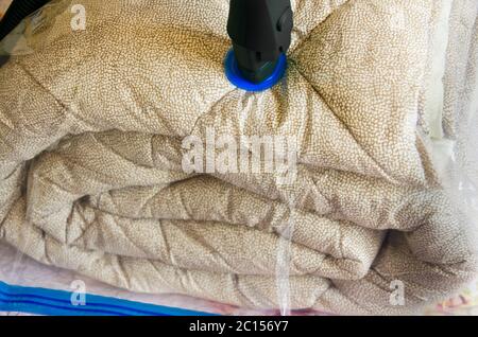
Need the farther of the blue ring on nozzle @ <248, 84> and pixel <53, 185> from the camera.
Probably pixel <53, 185>.
Find the real distance, not the image one, between the blue ring on nozzle @ <248, 84> and pixel <338, 197>.
It comes to 16.6 centimeters.
Based on this photo, what's the distance between pixel <419, 126> and pixel <440, 116>?
It comes to 4.4 centimeters.
Does pixel <440, 116> lie beyond 200 centimeters of the camera?
No
Please tell me the depth of pixel <338, 197> as seen from the camera.
I'd estimate 96.0 centimeters.
